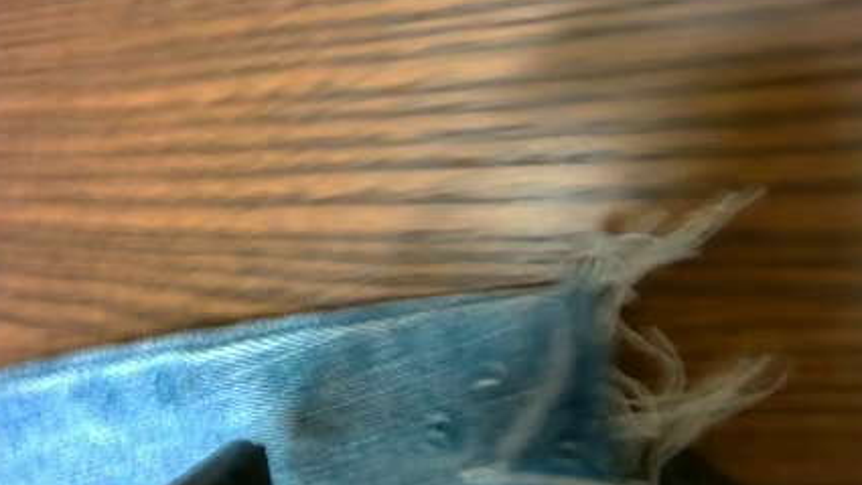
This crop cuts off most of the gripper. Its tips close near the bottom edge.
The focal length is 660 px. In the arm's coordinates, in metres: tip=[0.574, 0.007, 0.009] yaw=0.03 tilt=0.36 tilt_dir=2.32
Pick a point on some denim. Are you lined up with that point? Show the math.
Denim: pixel (418, 404)
Where the gripper would land: (471, 445)
Gap right in the picture ≈ -0.009 m
Gap up in the picture ≈ 0.005 m
Picture right, in the arm's axes = (cos(yaw), sin(yaw)) = (cos(0.03), sin(0.03)) = (1.000, 0.030)
Picture up, in the arm's axes = (-sin(yaw), cos(yaw)) = (-0.030, 1.000)
Move = gap right × picture right + gap up × picture up = -0.009 × (1.000, 0.030) + 0.005 × (-0.030, 1.000) = (-0.009, 0.005) m
Target = tip + move = (0.574, 0.007) + (-0.009, 0.005) = (0.565, 0.012) m
Length of the move = √((-0.009)² + 0.005²) = 0.010 m
Lined up (within 0.02 m)? 0.010 < 0.02, so yes
